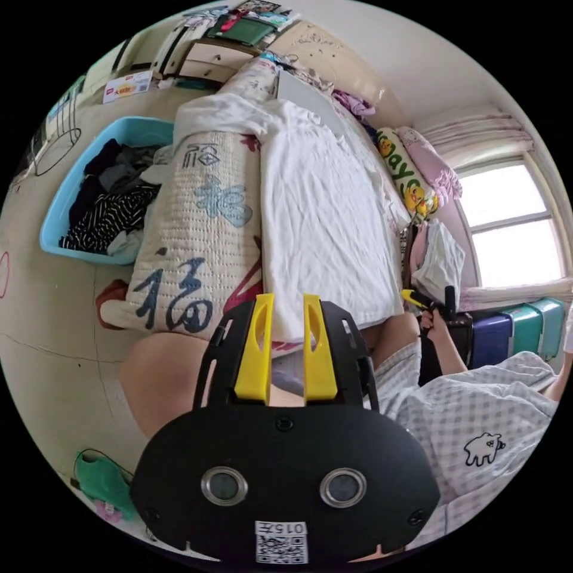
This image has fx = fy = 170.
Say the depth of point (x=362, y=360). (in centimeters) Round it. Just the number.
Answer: 7
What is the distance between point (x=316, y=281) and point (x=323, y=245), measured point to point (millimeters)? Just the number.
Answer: 65
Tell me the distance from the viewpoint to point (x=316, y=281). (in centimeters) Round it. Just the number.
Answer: 24
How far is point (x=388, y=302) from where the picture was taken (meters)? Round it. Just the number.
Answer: 0.40
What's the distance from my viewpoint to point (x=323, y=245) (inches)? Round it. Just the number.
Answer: 10
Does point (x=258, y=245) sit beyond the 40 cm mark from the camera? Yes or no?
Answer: No.
